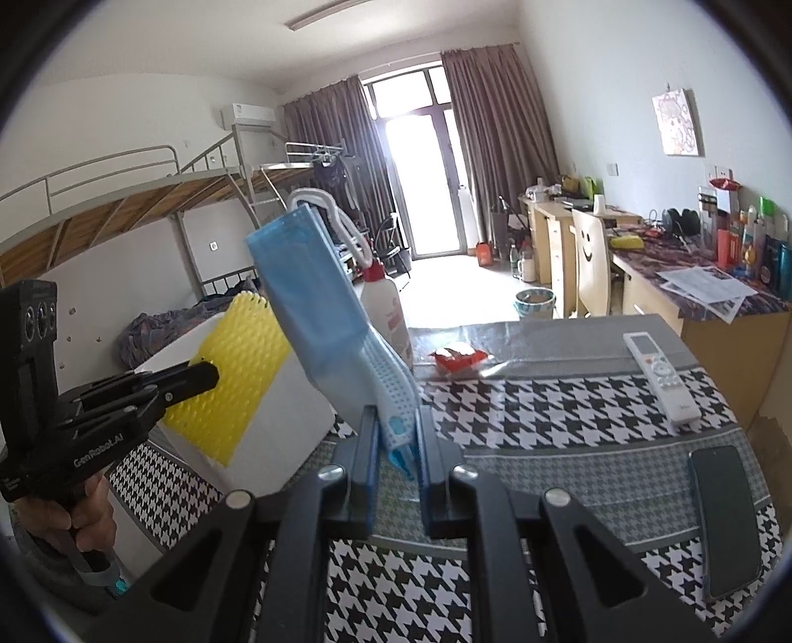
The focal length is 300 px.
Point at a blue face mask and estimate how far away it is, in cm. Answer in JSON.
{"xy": [345, 358], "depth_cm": 12.2}
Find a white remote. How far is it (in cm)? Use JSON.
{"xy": [647, 358], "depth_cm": 30.1}
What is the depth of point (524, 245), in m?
2.665
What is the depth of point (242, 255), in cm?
293.9
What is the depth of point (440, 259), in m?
3.884
